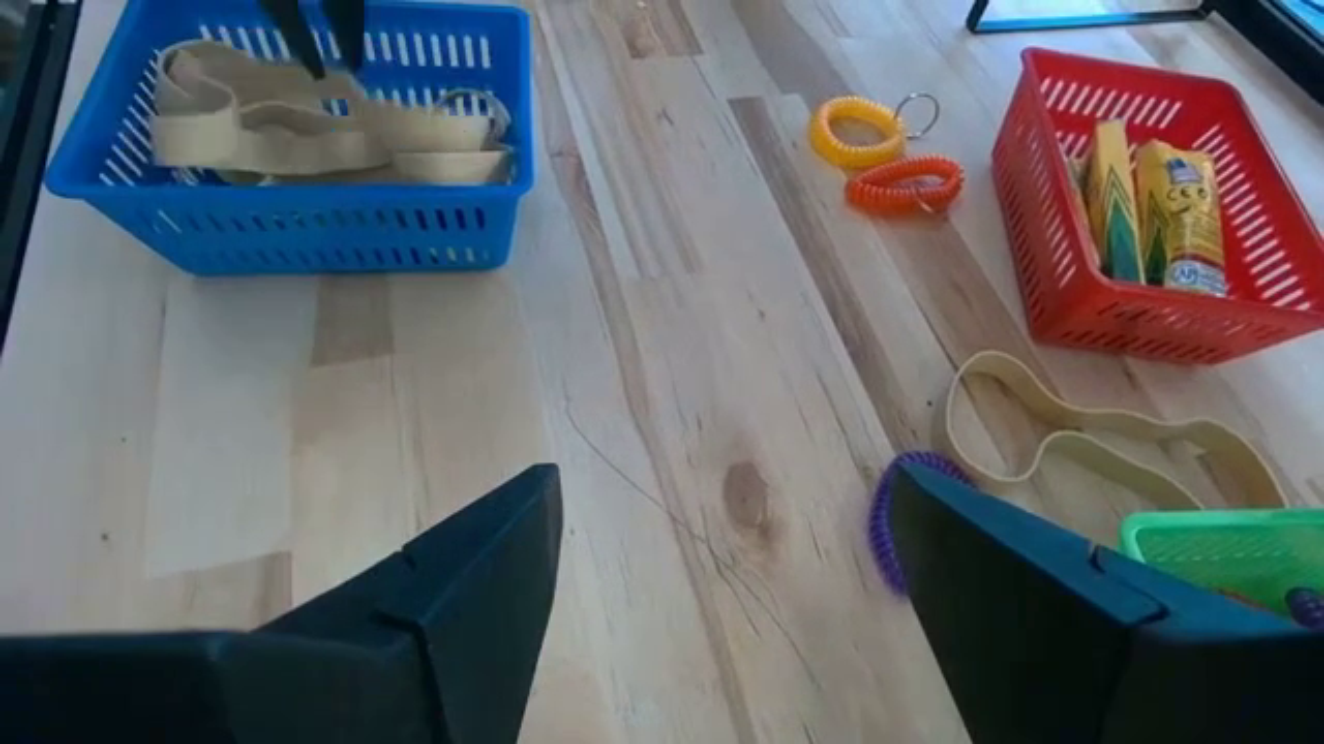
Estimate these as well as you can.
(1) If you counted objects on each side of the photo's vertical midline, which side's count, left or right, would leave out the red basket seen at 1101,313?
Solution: left
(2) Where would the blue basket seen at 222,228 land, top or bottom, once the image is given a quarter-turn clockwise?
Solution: top
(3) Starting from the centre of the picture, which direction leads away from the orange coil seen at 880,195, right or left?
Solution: left
